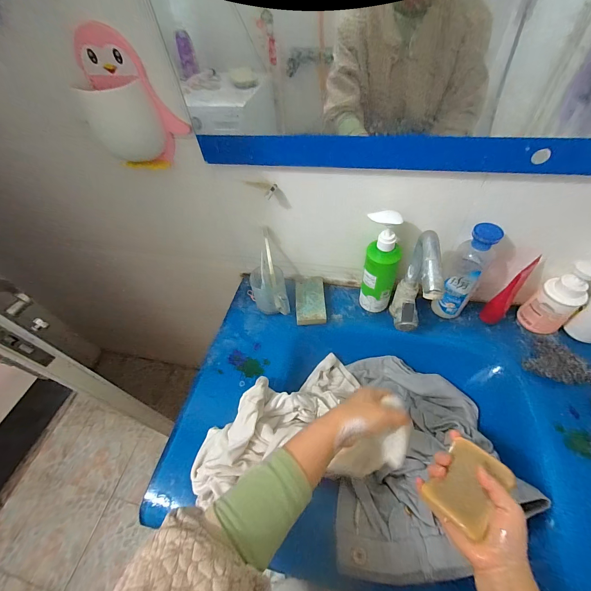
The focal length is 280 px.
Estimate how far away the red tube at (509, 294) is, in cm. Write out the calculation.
Opposite edges: (541, 258), (479, 319)
Real size ≈ 16.8 cm
Apparent size = sqrt((541 - 479)^2 + (319 - 258)^2) = 87 px
Distance from the camera = focal length * real size / apparent size = 280 * 16.8 / 87 = 54.1 cm
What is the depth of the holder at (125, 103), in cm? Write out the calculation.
Opposite edges: (73, 30), (171, 165)
Real size ≈ 26.5 cm
Apparent size = sqrt((171 - 73)^2 + (165 - 30)^2) = 167 px
Distance from the camera = focal length * real size / apparent size = 280 * 26.5 / 167 = 44.4 cm
